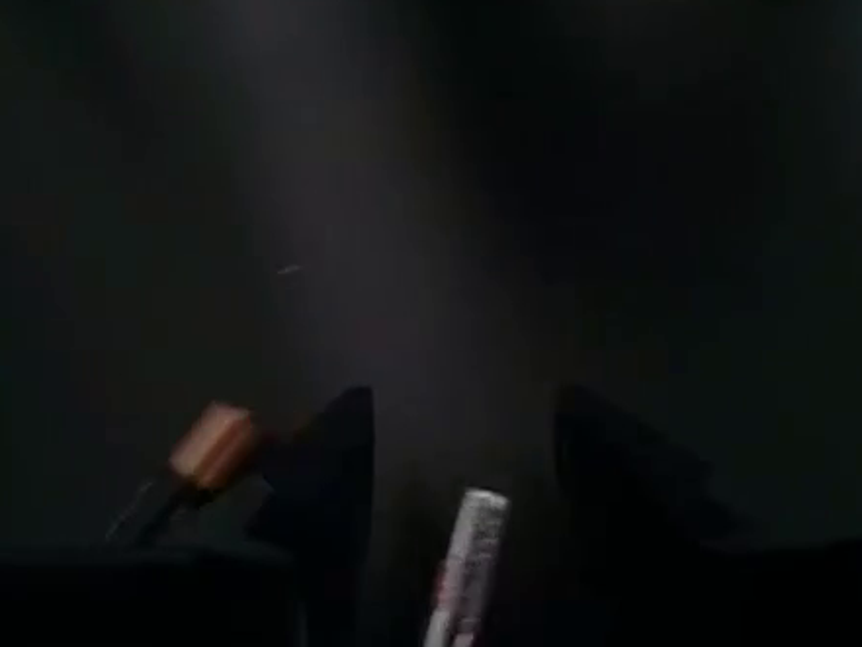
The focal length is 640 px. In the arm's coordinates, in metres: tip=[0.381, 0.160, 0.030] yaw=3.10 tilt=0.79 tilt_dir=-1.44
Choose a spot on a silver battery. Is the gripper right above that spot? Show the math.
Silver battery: at (470, 550)
Where the gripper would land: (469, 447)
Error right in the picture ≈ -0.001 m
Error up in the picture ≈ -0.022 m
Picture right, in the arm's axes = (cos(yaw), sin(yaw)) = (cos(3.10), sin(3.10)) = (-0.999, 0.042)
Picture up, in the arm's axes = (-sin(yaw), cos(yaw)) = (-0.042, -0.999)
Move = error right × picture right + error up × picture up = -0.001 × (-0.999, 0.042) + (-0.022) × (-0.042, -0.999) = (0.002, 0.022) m
Target = tip + move = (0.381, 0.160) + (0.002, 0.022) = (0.383, 0.182) m
Length of the move = √(0.002² + 0.022²) = 0.022 m
Lined up (within 0.02 m)? 0.022 ≥ 0.02, so no
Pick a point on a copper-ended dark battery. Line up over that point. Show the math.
Copper-ended dark battery: at (208, 444)
Where the gripper would land: (469, 447)
Error right in the picture ≈ -0.056 m
Error up in the picture ≈ 0.000 m
Picture right, in the arm's axes = (cos(yaw), sin(yaw)) = (cos(3.10), sin(3.10)) = (-0.999, 0.042)
Picture up, in the arm's axes = (-sin(yaw), cos(yaw)) = (-0.042, -0.999)
Move = error right × picture right + error up × picture up = -0.056 × (-0.999, 0.042) + 0.000 × (-0.042, -0.999) = (0.056, -0.002) m
Target = tip + move = (0.381, 0.160) + (0.056, -0.002) = (0.437, 0.158) m
Length of the move = √(0.056² + (-0.002)²) = 0.056 m
Lined up to begin with (within 0.02 m)? 0.056 ≥ 0.02, so no
